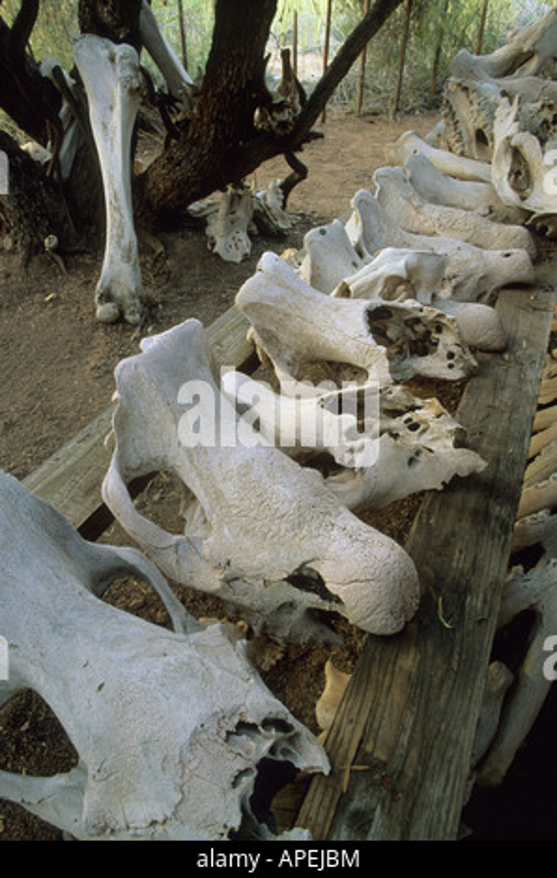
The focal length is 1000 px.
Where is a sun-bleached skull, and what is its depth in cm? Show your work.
Location: (245, 507)
Edges: (118, 376), (395, 630)
Span in pixels = √((395 − 118)² + (630 − 376)²) = 376 px
Actual span ≈ 58.0 cm
Depth = focal length × actual span ÷ span in pixels = 1000 × 58.0 ÷ 376 = 154.3 cm
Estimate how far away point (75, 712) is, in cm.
129.0
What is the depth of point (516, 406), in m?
2.014
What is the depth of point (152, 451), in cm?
164.6
